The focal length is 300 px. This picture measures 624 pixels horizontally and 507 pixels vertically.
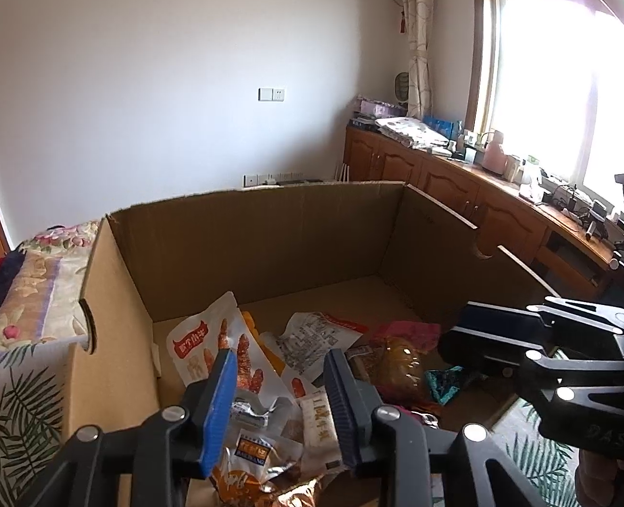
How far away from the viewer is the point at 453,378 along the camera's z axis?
231 millimetres

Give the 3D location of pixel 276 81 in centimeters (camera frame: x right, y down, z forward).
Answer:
(-19.6, -112.0, 167.0)

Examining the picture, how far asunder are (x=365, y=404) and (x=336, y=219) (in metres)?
0.232

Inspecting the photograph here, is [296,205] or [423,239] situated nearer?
[296,205]

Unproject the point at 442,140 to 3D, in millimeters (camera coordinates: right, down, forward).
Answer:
(789, -685, 1557)

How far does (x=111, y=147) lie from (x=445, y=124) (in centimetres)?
204.8

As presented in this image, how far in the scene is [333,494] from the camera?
0.151 meters

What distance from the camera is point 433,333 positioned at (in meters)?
0.224

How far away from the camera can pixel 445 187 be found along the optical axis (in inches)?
55.39

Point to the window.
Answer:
[573, 68]

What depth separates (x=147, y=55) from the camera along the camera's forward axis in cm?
121.4

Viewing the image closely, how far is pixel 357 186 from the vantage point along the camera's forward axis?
0.953ft

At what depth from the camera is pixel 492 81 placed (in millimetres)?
1371

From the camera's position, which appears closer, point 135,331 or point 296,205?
point 135,331

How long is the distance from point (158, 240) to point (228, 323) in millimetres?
92

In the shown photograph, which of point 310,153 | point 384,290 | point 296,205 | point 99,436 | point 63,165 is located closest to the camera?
point 99,436

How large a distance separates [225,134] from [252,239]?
5.595 ft

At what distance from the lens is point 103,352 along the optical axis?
0.390 feet
